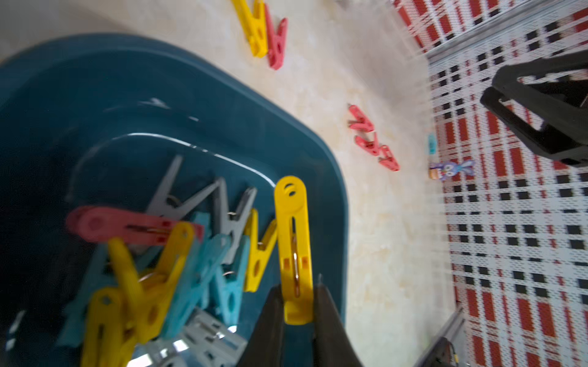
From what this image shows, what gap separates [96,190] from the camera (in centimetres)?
10.7

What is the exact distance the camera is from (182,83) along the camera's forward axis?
0.095m

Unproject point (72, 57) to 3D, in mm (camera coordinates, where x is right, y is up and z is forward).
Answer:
(-68, 35, 62)

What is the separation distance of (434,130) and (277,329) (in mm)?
709

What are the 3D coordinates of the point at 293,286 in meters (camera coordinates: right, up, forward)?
(-0.001, -0.038, 0.079)

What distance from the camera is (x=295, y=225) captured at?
8.0 cm

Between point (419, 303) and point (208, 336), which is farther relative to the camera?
point (419, 303)

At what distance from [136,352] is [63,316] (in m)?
0.038

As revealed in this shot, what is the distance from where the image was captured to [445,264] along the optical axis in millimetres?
524

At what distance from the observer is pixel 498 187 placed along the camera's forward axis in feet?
1.836

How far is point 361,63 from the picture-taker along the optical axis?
33.7 centimetres

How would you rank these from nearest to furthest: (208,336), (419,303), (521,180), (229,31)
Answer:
(208,336), (229,31), (419,303), (521,180)

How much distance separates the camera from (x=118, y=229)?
84 mm

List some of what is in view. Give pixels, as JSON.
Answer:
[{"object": "yellow clothespin", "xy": [293, 248]}]

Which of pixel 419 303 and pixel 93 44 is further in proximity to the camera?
pixel 419 303

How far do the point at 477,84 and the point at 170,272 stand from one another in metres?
0.851

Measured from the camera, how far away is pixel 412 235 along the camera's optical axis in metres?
0.403

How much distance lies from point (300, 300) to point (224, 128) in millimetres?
102
